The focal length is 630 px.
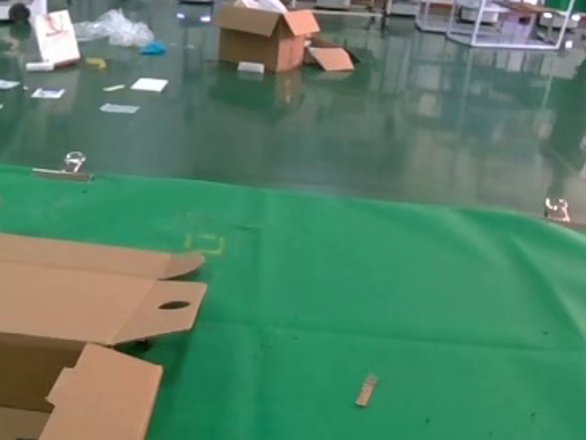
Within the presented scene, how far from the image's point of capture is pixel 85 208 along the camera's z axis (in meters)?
0.670

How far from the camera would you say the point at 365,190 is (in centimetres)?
268.0

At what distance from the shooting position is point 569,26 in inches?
205.92

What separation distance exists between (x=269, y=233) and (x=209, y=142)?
2.394 m

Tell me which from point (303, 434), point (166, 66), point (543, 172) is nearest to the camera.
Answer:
point (303, 434)

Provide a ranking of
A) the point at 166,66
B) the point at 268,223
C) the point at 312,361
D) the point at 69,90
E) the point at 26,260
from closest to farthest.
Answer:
the point at 312,361 → the point at 26,260 → the point at 268,223 → the point at 69,90 → the point at 166,66

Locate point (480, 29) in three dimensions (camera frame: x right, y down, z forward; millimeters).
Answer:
(1545, -1587, 5297)

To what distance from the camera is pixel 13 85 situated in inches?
133.83

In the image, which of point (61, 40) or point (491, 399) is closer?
point (491, 399)

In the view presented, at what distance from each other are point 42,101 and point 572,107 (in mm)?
3169

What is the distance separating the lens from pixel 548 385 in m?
0.491

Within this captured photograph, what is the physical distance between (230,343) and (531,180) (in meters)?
2.684

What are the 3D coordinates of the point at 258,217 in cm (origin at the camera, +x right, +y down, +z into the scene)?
(-3.9, -0.3, 68.8)

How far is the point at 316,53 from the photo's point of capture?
4.308m

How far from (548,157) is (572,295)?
280.7 centimetres

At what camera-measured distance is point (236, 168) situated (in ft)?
9.100

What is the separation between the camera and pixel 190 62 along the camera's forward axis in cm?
410.7

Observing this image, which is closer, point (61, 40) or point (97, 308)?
point (97, 308)

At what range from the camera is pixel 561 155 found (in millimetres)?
3236

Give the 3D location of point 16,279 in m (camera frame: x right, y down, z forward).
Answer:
(-0.224, 0.049, 0.488)

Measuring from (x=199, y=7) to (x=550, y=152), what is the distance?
11.493ft

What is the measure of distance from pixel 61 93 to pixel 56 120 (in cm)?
43.0

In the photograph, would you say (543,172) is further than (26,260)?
Yes
